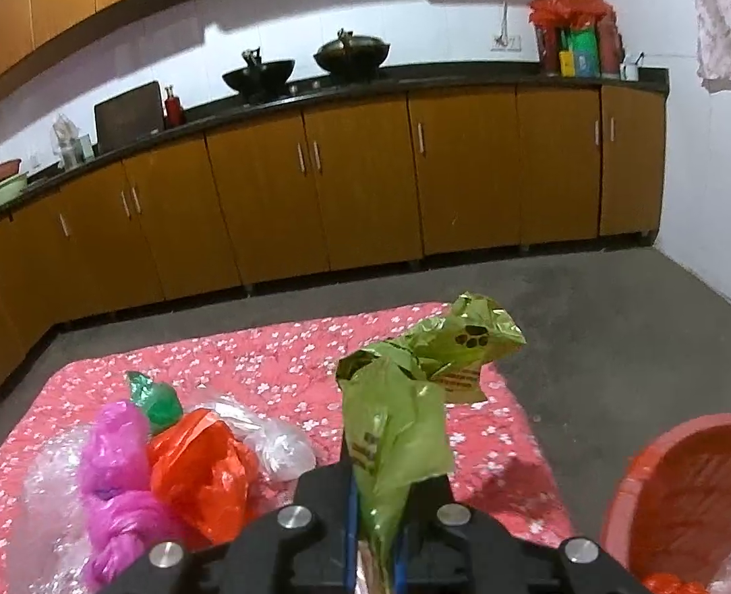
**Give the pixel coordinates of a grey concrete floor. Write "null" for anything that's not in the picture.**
(611, 313)

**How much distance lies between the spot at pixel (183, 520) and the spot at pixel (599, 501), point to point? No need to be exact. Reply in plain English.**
The spot at pixel (599, 501) lies at a distance from the spot at pixel (183, 520) of about 801 mm.

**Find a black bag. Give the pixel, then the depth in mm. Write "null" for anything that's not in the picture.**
null

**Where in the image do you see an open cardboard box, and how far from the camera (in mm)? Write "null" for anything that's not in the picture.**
null

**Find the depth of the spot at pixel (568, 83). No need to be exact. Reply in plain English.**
The camera is separated from the spot at pixel (568, 83) by 1313 mm.

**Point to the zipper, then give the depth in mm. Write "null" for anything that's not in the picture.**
null

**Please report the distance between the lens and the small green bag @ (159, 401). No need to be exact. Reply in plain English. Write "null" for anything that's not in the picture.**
The small green bag @ (159, 401) sits 270 mm from the camera.

